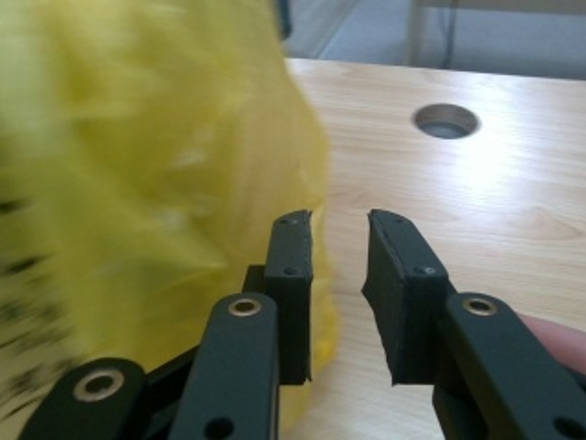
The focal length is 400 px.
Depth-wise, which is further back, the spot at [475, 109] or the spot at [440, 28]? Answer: spot at [440, 28]
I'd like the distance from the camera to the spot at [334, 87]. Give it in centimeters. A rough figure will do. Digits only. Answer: 36
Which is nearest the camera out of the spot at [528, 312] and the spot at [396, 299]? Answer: spot at [396, 299]
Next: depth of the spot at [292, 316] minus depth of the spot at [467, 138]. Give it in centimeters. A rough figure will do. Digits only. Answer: -21
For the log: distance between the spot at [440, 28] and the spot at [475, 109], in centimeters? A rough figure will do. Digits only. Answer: 135
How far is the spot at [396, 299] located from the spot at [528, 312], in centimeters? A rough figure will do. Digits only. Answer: 15
